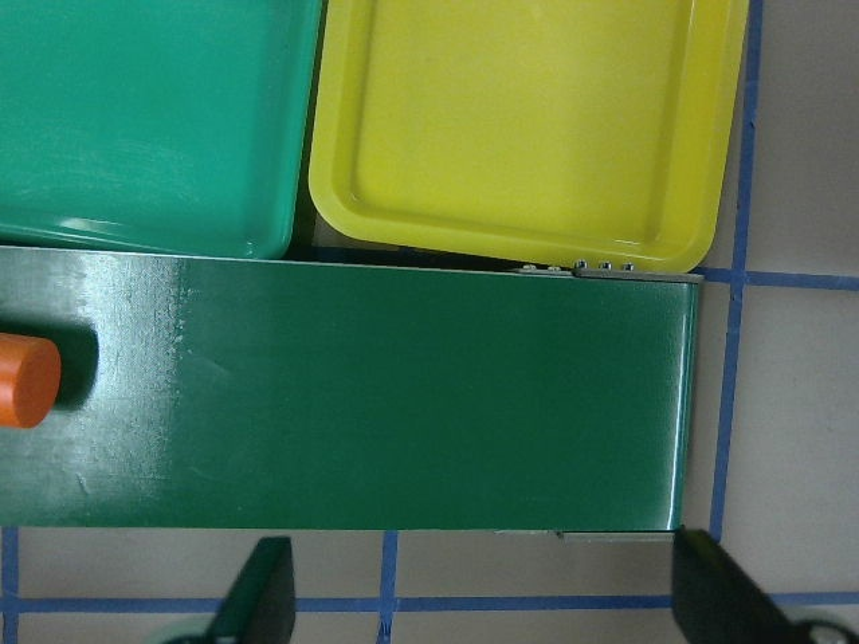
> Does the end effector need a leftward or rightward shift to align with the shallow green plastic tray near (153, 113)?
left
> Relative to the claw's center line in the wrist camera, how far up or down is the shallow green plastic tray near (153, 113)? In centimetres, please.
up: 16
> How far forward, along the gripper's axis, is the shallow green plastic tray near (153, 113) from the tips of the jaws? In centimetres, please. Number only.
25
